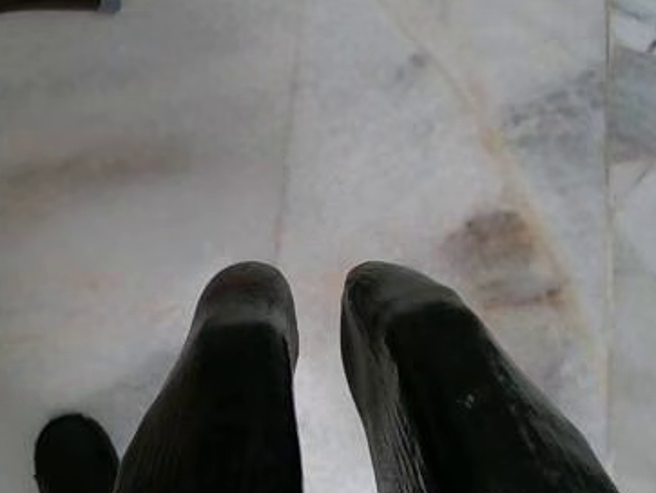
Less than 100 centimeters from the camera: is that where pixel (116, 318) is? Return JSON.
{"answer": true}
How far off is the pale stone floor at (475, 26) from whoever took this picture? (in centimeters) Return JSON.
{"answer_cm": 73.6}
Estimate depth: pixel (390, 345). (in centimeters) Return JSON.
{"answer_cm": 7.4}
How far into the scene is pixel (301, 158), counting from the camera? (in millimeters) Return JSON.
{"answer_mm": 677}
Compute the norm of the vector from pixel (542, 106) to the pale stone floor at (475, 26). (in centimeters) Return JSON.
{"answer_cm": 10.1}
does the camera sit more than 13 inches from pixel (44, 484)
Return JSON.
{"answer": true}
